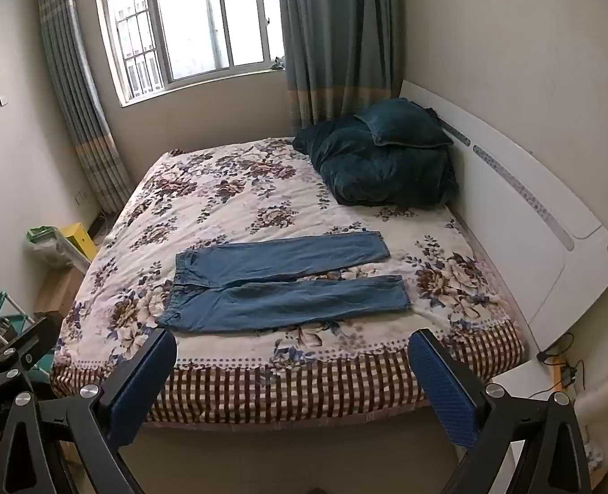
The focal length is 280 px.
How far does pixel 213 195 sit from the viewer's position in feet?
4.575

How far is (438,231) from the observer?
1129mm

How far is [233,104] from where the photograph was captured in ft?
6.187

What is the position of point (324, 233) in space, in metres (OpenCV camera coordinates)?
(0.085, -0.057, 1.154)

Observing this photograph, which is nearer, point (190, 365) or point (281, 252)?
point (190, 365)

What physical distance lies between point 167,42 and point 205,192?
143.8cm

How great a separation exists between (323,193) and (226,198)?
493mm

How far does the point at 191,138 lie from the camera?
2025mm

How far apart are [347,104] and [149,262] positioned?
1734 mm

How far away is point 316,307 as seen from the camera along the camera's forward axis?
88.2cm

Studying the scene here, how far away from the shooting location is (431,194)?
118.5 cm

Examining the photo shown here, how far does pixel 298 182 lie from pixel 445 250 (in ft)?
2.630

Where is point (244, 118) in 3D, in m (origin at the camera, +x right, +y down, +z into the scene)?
(-0.456, -1.005, 1.970)

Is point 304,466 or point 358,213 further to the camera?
point 358,213

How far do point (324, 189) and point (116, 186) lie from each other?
192.1 centimetres

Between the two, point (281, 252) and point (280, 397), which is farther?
point (281, 252)

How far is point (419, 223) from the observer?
117.3cm

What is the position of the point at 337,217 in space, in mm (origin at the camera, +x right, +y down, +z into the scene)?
(149, -133, 1227)

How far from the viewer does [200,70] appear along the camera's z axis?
178.0 cm

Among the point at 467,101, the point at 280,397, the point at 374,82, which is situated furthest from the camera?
the point at 374,82

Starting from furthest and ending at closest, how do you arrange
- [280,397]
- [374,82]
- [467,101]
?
[374,82] → [467,101] → [280,397]

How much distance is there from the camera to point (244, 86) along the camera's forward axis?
5.904 ft

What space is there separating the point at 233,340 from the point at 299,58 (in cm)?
178.5
